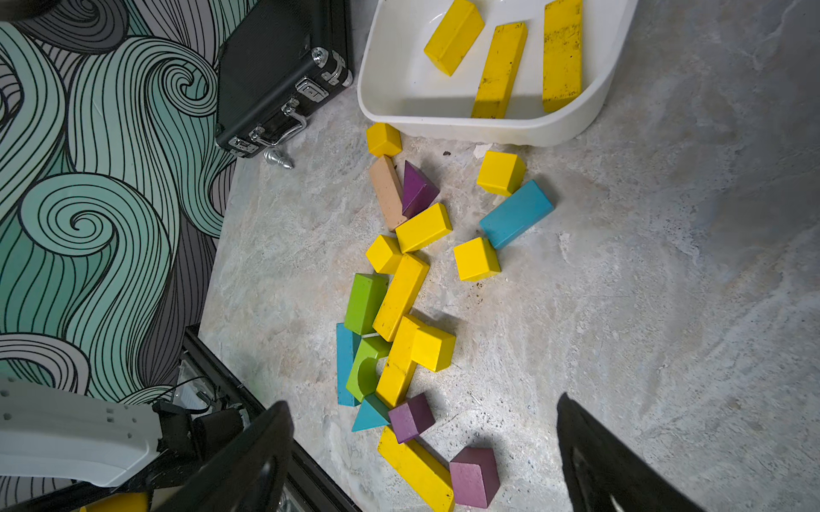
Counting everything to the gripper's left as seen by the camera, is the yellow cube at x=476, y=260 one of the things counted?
no

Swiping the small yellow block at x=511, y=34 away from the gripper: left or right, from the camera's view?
right

